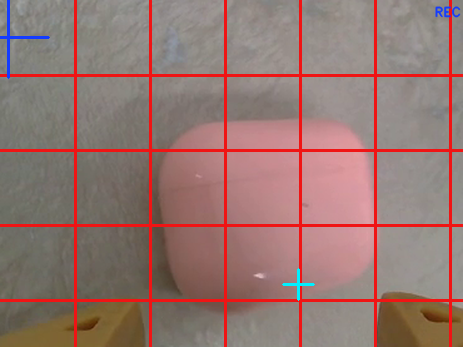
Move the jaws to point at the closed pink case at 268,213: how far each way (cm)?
right 0.3 centimeters and up 0.8 centimeters

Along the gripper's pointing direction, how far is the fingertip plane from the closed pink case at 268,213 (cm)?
2.3 centimeters

